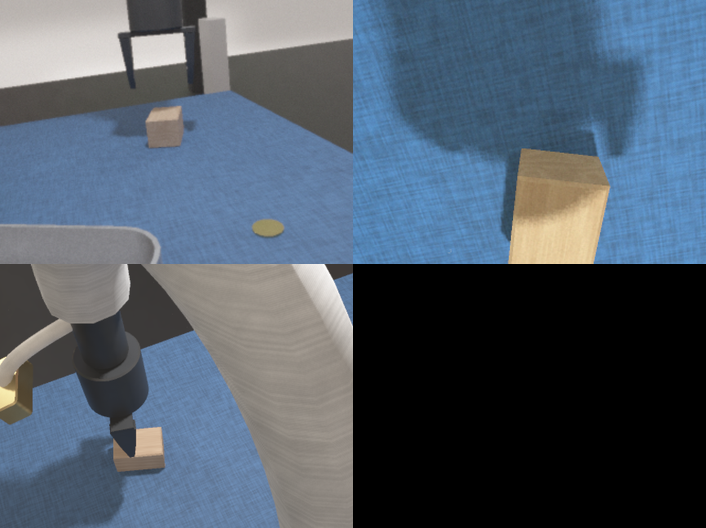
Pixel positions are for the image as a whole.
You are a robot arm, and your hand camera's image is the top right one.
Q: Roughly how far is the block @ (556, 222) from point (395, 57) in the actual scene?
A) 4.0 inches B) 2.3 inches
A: A
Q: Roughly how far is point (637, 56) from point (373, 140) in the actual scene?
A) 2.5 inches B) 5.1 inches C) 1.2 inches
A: B
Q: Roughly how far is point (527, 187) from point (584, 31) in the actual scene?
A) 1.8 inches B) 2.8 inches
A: B
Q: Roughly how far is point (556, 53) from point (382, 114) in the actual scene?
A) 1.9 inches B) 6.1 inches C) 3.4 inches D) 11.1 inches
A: C
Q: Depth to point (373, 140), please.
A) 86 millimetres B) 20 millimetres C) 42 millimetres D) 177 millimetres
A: D
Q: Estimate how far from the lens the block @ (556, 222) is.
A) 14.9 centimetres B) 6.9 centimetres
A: A
